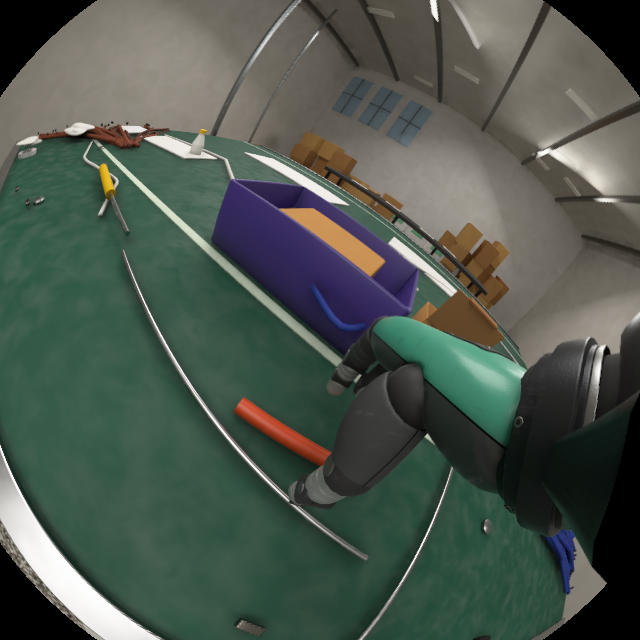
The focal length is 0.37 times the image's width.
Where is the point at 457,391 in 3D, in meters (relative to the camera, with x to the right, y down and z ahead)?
(0.046, 0.024, 0.067)

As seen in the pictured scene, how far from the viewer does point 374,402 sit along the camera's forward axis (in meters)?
0.092

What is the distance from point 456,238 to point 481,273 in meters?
1.035

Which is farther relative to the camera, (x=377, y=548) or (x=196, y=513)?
(x=377, y=548)

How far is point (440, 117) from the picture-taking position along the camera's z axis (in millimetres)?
3974

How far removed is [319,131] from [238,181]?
750.6 centimetres

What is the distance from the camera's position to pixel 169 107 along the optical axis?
2194mm

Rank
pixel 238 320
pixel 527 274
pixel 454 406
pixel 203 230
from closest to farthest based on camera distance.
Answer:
pixel 454 406 < pixel 238 320 < pixel 203 230 < pixel 527 274

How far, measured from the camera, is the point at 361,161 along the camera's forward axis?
5497 millimetres

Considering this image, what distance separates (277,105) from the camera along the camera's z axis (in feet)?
12.877

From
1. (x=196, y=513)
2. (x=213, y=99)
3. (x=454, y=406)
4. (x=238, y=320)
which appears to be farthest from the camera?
(x=213, y=99)

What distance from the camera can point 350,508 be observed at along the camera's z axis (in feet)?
0.661

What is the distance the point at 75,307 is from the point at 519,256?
24.385 feet

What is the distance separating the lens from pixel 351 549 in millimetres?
154

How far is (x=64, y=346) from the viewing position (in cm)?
14.5

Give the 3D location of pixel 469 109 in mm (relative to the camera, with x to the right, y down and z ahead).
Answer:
(3590, -5055, 3170)

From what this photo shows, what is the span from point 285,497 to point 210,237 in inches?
17.52

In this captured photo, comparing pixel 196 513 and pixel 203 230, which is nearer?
pixel 196 513

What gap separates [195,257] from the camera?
0.352 m

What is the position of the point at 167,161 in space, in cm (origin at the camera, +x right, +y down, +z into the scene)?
(-56.0, -58.2, 59.5)

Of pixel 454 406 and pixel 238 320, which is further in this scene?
pixel 238 320

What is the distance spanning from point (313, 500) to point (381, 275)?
50.2cm

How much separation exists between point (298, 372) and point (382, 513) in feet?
0.711
